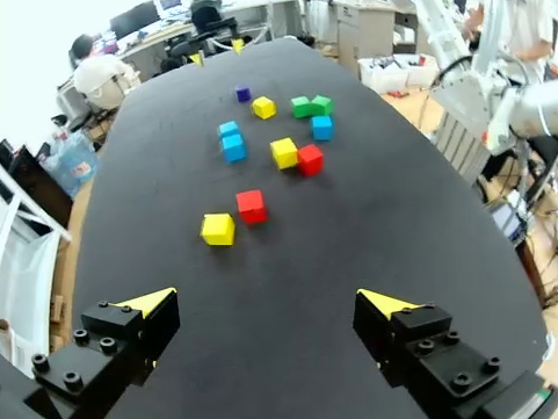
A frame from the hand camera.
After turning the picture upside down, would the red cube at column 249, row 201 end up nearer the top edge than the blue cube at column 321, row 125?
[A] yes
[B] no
[A] yes
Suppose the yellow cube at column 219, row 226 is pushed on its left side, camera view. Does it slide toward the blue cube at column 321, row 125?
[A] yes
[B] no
[A] yes
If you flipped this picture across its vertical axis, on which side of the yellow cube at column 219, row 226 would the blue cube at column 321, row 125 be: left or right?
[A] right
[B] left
[B] left
